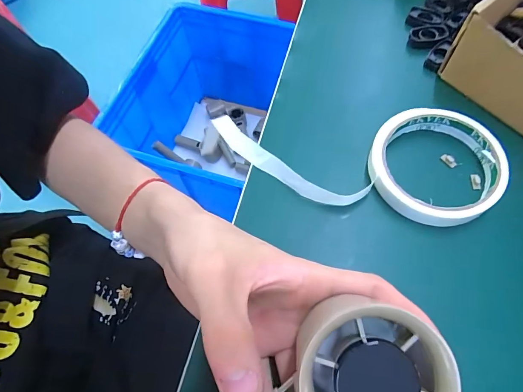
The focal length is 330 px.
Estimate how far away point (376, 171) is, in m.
0.240
